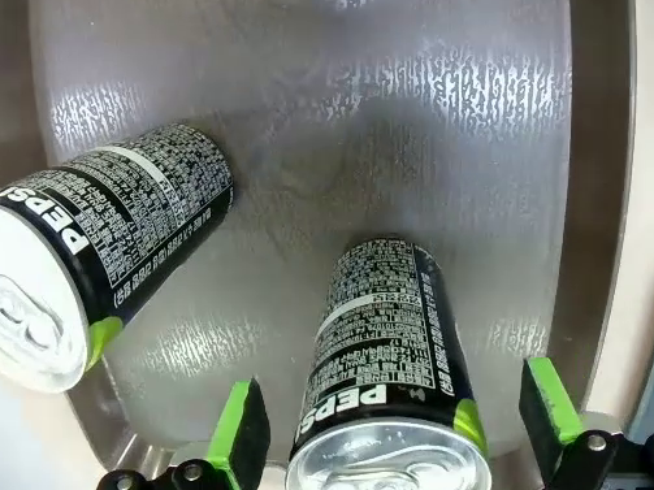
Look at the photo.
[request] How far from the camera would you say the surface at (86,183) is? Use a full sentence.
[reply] In camera coordinates, the surface at (86,183) has a depth of 112 millimetres.
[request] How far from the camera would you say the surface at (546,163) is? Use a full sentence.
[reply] In camera coordinates, the surface at (546,163) has a depth of 186 millimetres.
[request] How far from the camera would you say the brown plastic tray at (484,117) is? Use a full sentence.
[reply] In camera coordinates, the brown plastic tray at (484,117) has a depth of 181 millimetres.
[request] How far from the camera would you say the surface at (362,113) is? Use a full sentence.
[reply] In camera coordinates, the surface at (362,113) has a depth of 187 millimetres.
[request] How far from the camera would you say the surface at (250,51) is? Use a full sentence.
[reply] In camera coordinates, the surface at (250,51) has a depth of 181 millimetres.
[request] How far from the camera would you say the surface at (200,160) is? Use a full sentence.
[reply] In camera coordinates, the surface at (200,160) has a depth of 169 millimetres.
